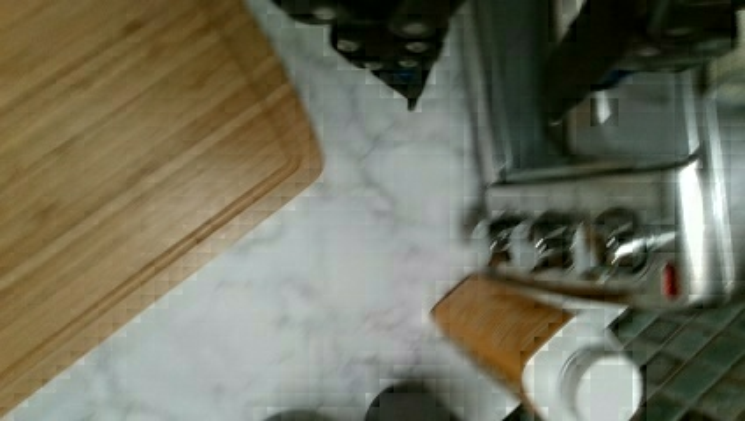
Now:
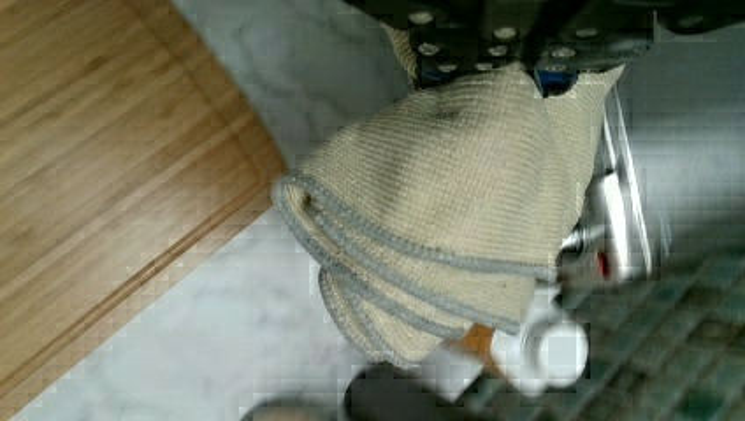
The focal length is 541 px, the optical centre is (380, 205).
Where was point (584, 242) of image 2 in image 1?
[648, 251]
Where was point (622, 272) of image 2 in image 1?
[695, 287]
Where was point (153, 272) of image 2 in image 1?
[173, 258]
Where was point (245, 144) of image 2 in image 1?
[278, 121]
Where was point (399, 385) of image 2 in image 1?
[427, 400]
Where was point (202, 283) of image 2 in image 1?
[228, 270]
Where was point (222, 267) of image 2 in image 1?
[248, 254]
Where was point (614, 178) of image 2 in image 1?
[691, 168]
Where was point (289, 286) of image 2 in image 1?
[318, 279]
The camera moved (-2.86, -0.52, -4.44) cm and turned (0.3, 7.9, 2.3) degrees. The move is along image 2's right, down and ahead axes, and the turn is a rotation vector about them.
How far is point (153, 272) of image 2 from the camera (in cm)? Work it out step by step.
Match in image 1: (173, 258)
Lens distortion: small
Without the rotation = (173, 258) rotated by (-0.3, -7.9, -2.3) degrees = (85, 275)
Disparity in x = 85 - 153 = -68 px
Pixels from centre = 85 - 380 = -295 px
Depth = (focal length × move right - pixels from centre × move ahead) / disparity = (541 × (-2.86) - (-295) × (-4.44)) / (-68) = (-1547.26 - 1309.8) / (-68) = -2857.06 / (-68) = 42.0 cm
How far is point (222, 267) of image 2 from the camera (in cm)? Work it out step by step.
Match in image 1: (248, 254)
Lens distortion: small
Without the rotation = (248, 254) rotated by (-0.3, -7.9, -2.3) degrees = (168, 266)
Disparity in x = 168 - 222 = -54 px
Pixels from centre = 168 - 380 = -212 px
Depth = (focal length × move right - pixels from centre × move ahead) / disparity = (541 × (-2.86) - (-212) × (-4.44)) / (-54) = (-1547.26 - 941.28) / (-54) = -2488.54 / (-54) = 46.1 cm
